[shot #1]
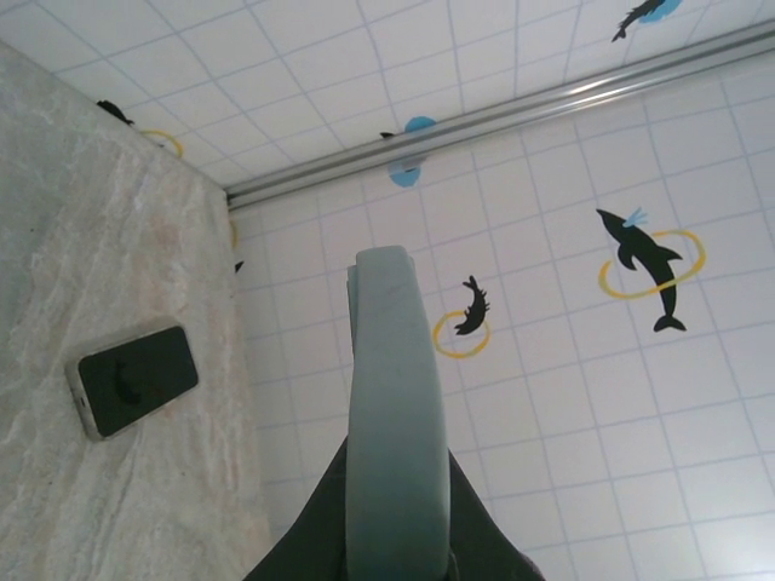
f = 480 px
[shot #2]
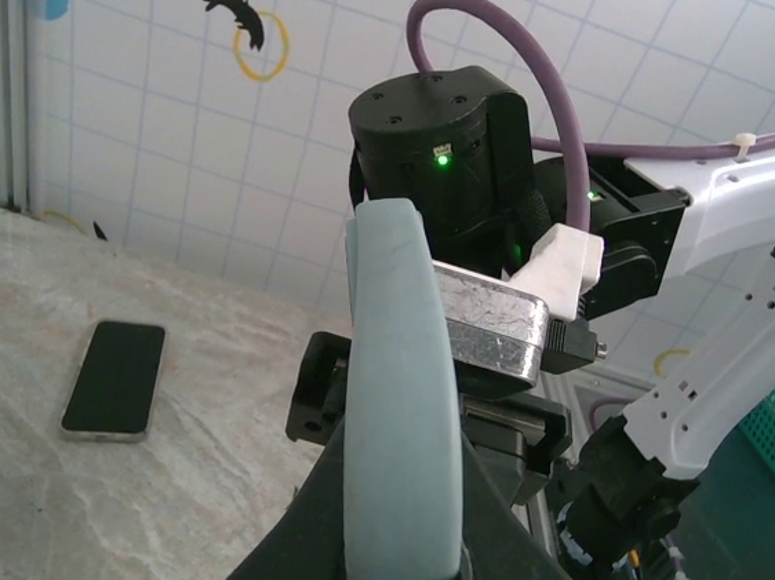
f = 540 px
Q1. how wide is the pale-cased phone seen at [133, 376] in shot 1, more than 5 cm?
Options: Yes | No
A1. Yes

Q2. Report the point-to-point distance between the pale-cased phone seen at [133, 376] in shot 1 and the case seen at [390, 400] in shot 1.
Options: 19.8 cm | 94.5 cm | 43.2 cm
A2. 43.2 cm

